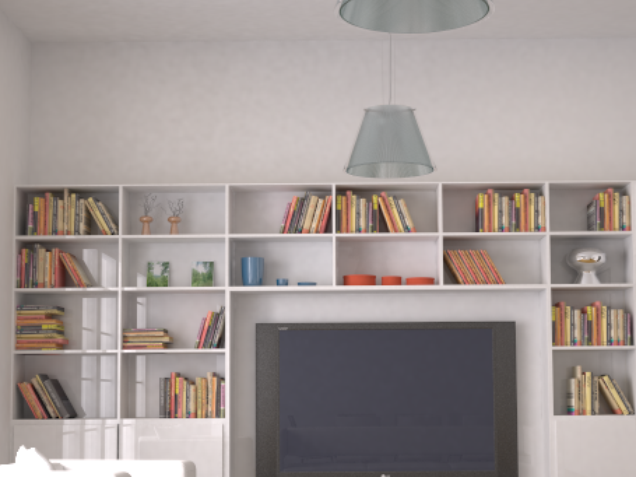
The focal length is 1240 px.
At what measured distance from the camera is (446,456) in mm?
7759

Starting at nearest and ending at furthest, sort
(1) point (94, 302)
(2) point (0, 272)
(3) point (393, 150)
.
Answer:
(3) point (393, 150)
(2) point (0, 272)
(1) point (94, 302)

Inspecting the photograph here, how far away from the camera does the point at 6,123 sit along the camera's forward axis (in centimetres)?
770

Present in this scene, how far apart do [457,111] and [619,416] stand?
225 cm

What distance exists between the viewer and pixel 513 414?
778 centimetres

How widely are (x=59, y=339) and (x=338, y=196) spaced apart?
6.46ft

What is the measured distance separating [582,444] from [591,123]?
2.12 metres

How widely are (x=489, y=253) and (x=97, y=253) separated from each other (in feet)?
8.34

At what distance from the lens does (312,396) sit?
783 centimetres

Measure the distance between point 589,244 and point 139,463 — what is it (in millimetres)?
3433

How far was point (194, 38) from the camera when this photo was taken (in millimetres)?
8248

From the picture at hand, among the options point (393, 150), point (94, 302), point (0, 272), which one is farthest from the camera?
point (94, 302)

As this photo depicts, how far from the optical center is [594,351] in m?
7.89

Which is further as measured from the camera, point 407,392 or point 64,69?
point 64,69

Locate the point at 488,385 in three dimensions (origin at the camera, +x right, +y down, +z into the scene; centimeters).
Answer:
(108, 93, 781)

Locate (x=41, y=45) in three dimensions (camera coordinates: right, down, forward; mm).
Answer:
(-1836, -1277, 8347)

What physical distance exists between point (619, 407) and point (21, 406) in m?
3.77

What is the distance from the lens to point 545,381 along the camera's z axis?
7705 mm

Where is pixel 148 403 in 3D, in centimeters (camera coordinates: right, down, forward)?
(-108, 106, 793)

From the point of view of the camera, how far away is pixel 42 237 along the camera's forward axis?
7.81 meters

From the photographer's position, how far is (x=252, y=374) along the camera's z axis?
7.94 meters

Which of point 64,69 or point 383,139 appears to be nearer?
point 383,139

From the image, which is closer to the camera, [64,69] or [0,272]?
[0,272]
